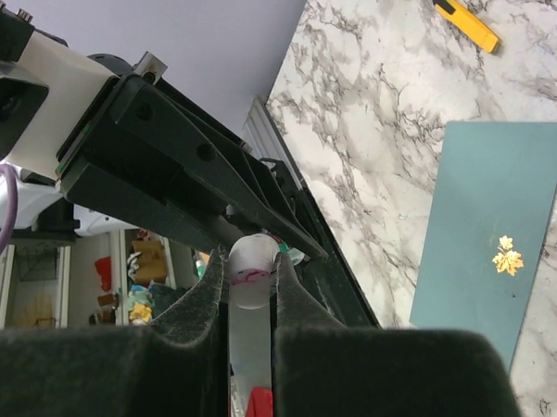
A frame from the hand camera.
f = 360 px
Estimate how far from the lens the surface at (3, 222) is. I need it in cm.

38.8cm

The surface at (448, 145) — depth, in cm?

36.9cm

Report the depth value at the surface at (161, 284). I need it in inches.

89.6in

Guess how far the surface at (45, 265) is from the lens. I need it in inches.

88.5in

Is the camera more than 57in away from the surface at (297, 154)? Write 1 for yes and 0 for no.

0

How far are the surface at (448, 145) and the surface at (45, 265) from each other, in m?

2.529m

